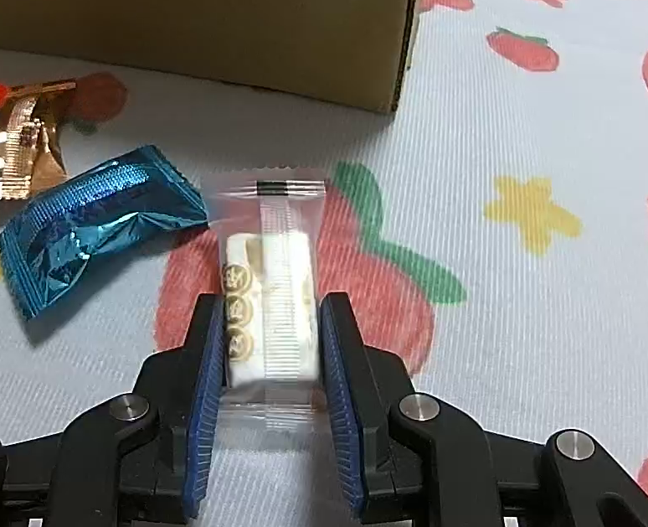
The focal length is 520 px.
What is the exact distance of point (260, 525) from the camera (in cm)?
10.5

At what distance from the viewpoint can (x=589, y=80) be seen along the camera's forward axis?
0.20 metres

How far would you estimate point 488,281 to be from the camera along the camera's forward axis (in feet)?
0.46

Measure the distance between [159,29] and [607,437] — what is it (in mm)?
195

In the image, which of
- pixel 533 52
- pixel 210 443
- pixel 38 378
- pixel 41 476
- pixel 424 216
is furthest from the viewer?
pixel 533 52

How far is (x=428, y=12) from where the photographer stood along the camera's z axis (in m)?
0.22

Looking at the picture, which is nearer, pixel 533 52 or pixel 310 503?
pixel 310 503

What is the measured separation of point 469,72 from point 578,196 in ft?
0.23

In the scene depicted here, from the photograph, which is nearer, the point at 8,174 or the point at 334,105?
the point at 8,174

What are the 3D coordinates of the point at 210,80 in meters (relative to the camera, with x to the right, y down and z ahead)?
(-0.043, -0.070, 0.184)

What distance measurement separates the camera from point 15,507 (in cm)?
6.3

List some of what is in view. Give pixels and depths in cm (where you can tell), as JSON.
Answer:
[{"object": "copper wrapper", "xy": [19, 147], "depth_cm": 13.9}, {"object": "clear-wrapped white bar", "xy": [268, 285]}, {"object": "blue packet", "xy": [95, 227], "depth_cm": 12.9}, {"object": "fruit-print tablecloth", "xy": [577, 142], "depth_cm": 17.4}]

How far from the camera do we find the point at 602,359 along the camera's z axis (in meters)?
0.13

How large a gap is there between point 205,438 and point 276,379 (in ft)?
0.09

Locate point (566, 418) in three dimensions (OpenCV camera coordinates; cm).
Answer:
(6.3, 4.2, 12.0)

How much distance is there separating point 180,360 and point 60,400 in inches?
1.87

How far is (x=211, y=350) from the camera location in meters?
0.10

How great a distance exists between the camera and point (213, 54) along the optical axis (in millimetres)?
171
